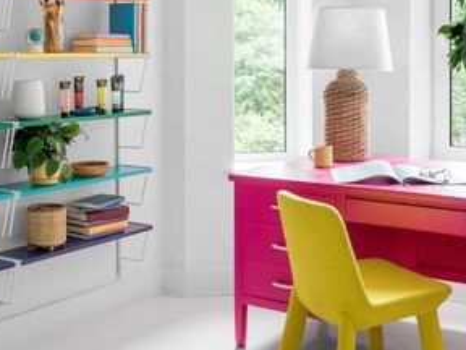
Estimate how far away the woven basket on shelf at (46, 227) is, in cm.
323.4
